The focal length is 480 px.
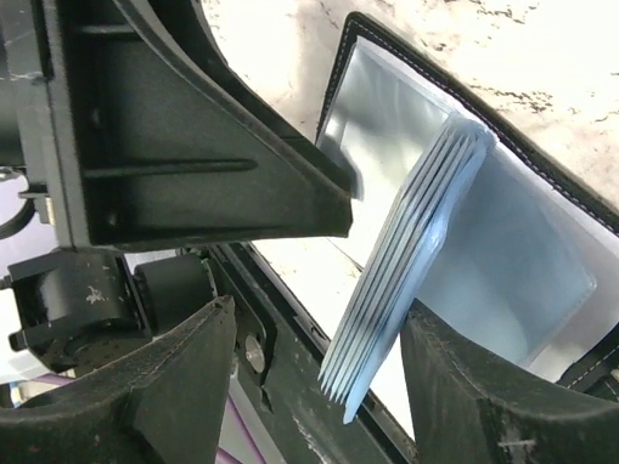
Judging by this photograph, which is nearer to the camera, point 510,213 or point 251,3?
point 510,213

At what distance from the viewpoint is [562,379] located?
0.150m

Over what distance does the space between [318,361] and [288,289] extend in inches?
2.01

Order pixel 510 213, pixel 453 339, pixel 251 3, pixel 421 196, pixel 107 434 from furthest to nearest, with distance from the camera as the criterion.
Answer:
pixel 251 3 → pixel 510 213 → pixel 421 196 → pixel 453 339 → pixel 107 434

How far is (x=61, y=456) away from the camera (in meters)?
0.056

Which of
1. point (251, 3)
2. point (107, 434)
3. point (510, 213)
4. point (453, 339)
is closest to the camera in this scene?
point (107, 434)

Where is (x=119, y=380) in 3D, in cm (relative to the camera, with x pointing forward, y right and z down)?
(8.5, -3.4, 2.6)

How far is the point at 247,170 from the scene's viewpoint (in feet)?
0.485

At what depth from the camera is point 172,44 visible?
13.7 cm

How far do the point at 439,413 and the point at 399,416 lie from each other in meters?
0.161

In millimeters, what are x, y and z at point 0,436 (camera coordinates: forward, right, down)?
(47, -30, 20)

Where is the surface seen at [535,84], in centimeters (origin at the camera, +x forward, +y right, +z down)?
(14.2, 6.9, -4.5)

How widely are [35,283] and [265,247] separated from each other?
0.163m

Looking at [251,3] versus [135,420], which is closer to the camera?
[135,420]

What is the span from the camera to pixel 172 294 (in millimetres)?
384

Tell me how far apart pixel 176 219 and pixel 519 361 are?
0.125 m

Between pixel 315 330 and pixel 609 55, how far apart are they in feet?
0.754

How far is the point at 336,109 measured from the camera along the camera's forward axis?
22.9 centimetres

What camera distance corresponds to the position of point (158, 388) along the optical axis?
3.38 inches

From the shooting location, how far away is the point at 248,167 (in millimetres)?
147

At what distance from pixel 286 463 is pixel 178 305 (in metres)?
0.155

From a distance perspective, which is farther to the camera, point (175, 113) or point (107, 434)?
point (175, 113)

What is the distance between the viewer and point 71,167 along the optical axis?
0.135 meters
